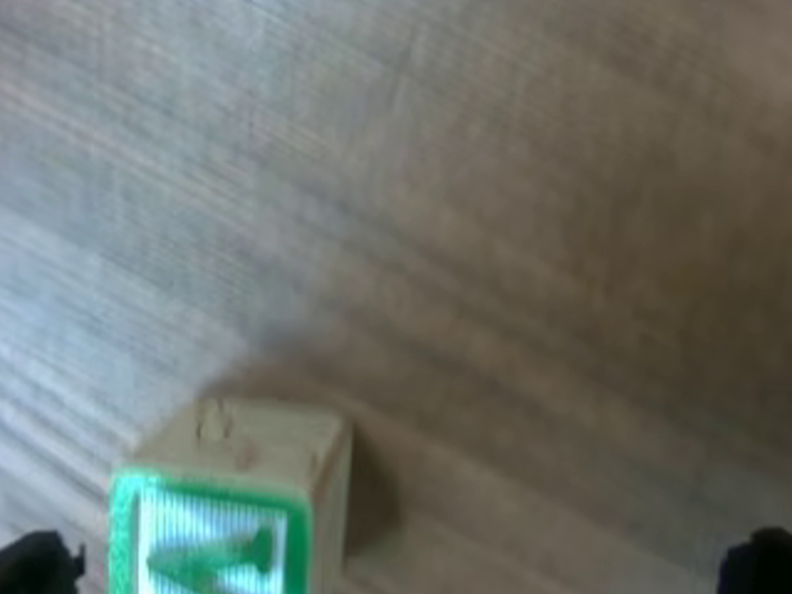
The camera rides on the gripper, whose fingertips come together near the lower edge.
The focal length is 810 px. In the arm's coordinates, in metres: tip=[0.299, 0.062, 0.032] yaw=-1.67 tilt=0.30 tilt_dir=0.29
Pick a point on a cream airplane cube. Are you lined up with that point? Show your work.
Cream airplane cube: at (231, 486)
Going straight down, the gripper lands at: (436, 442)
Gap right in the picture ≈ -0.024 m
Gap up in the picture ≈ 0.004 m
Picture right, in the arm's axes = (cos(yaw), sin(yaw)) = (cos(-1.67), sin(-1.67)) = (-0.099, -0.995)
Picture up, in the arm's axes = (-sin(yaw), cos(yaw)) = (0.995, -0.099)
Move = gap right * picture right + gap up * picture up = -0.024 * (-0.099, -0.995) + 0.004 * (0.995, -0.099) = (0.006, 0.023) m
Goal = tip + move = (0.299, 0.062) + (0.006, 0.023) = (0.305, 0.085) m
Length of the move = sqrt(0.006^2 + 0.023^2) = 0.024 m
Lined up (within 0.02 m)? 0.024 >= 0.02, so no
